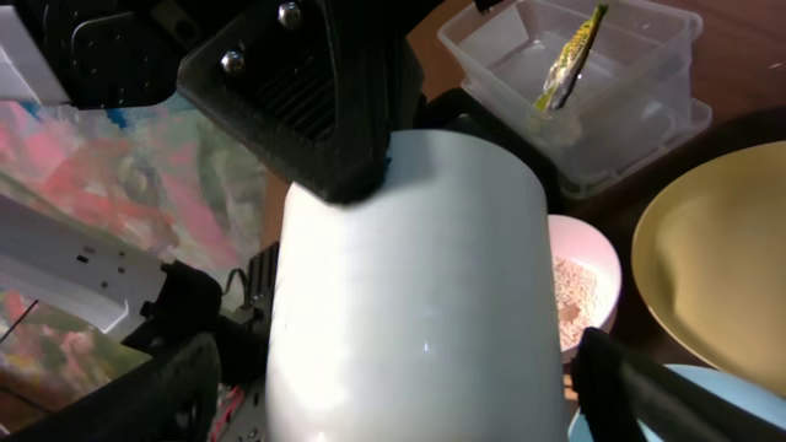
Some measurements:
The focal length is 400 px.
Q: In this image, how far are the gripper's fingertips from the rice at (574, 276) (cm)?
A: about 26.6 centimetres
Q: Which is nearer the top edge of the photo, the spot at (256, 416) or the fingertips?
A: the fingertips
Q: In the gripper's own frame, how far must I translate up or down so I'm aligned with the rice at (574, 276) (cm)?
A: down: 10.2 centimetres
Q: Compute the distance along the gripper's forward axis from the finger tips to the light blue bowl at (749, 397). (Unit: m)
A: about 0.070 metres
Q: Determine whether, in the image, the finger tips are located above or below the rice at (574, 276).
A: below
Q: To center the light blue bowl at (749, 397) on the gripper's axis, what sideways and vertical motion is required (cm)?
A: right: 17.6 centimetres, down: 8.9 centimetres
